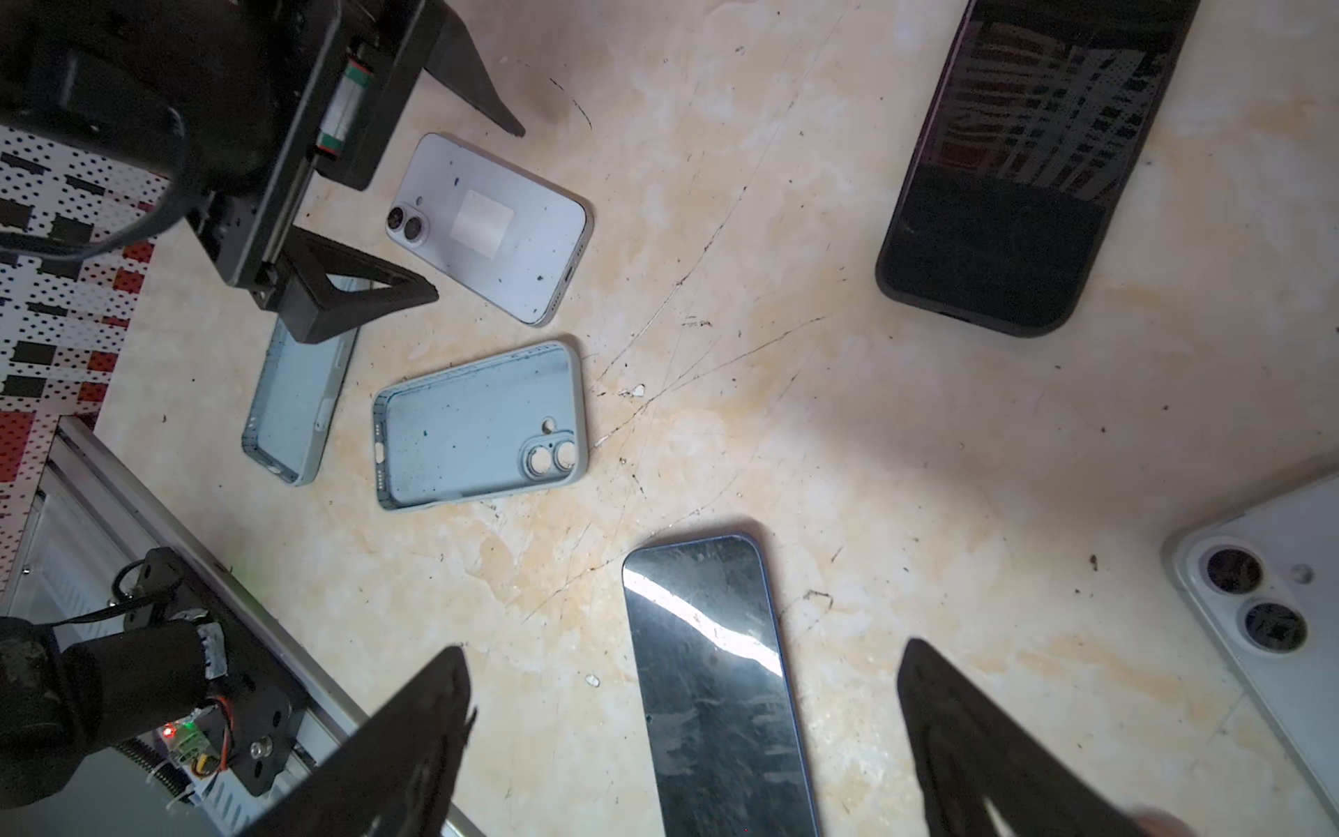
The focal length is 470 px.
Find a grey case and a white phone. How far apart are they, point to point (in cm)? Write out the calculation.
Grey case: pixel (467, 428), depth ≈ 28.0 cm
White phone: pixel (476, 216), depth ≈ 28.5 cm
Offset across the image ≈ 12.1 cm
Depth offset = 28.5 - 28.0 = 0.5 cm
Total distance = √(offset across the image² + depth offset²) = √(12.1² + 0.5²) = 12.1 cm
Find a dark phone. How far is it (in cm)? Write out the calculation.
Position in the image: (722, 730)
Edges: (643, 707), (786, 681)
Size in pixels = √((786 - 643)² + (707 - 681)²) = 145 px
Actual size ≈ 6.9 cm
Depth = focal length · actual size / size in pixels = 470 · 6.9 / 145 = 22.4 cm
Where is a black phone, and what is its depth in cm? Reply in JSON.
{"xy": [1057, 71], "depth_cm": 18.1}
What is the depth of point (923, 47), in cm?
21.2
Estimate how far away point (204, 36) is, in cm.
13.9
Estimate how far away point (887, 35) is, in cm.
21.7
